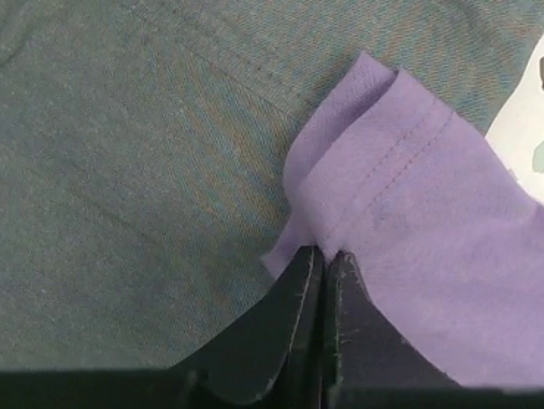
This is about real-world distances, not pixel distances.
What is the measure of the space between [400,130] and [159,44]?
66mm

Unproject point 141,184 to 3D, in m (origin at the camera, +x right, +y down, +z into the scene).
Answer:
(-0.033, -0.005, 0.154)

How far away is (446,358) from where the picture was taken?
0.170 metres

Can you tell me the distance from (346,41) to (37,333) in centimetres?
10.9

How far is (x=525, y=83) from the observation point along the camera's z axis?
0.594 feet

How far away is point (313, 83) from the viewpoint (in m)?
0.152

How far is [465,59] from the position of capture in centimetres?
15.4

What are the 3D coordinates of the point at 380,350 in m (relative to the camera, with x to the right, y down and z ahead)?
(0.016, 0.021, 0.083)

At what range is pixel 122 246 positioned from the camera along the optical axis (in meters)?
0.155

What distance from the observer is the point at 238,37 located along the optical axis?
0.149 meters

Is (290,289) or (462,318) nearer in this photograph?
(290,289)

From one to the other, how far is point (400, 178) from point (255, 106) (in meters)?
0.043

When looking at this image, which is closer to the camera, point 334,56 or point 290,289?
point 290,289

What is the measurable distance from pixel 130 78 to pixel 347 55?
2.23 inches

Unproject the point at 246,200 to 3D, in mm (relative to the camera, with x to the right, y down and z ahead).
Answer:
(-6, -1, 157)

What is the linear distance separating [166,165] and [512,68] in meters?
0.100

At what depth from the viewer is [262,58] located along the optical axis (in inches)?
5.93

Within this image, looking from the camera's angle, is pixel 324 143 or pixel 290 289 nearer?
pixel 290 289

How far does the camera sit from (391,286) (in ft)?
0.527

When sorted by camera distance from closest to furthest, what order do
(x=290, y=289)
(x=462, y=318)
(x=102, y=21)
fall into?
(x=290, y=289)
(x=102, y=21)
(x=462, y=318)

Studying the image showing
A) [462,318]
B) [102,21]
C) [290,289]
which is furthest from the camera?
[462,318]

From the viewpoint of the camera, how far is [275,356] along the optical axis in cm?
8.3
